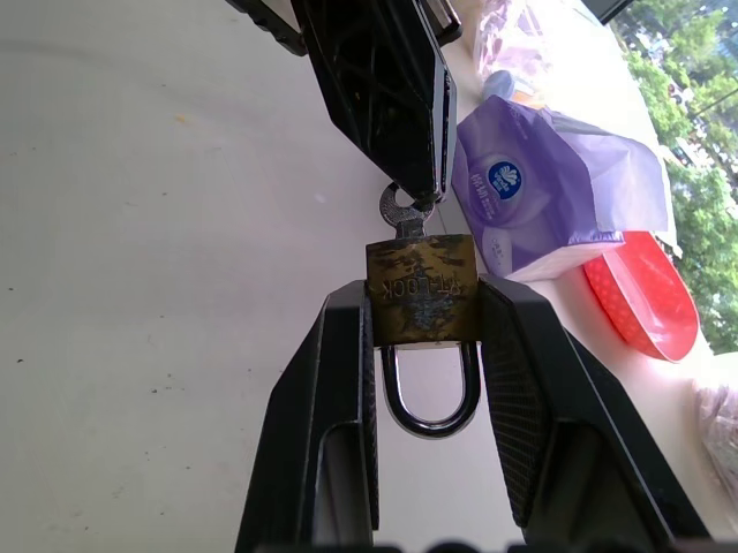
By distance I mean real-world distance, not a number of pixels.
The distance separating the spot at (318, 408) and the spot at (232, 227) is roughly 17.4 centimeters.
The actual distance between the spot at (178, 125) and the spot at (159, 128) is close to 1.0 centimeters.
The distance from the camera to the spot at (232, 227) is 22.2 centimeters.
Straight-line distance, the spot at (422, 119) to the spot at (187, 262): 13.6 centimeters.
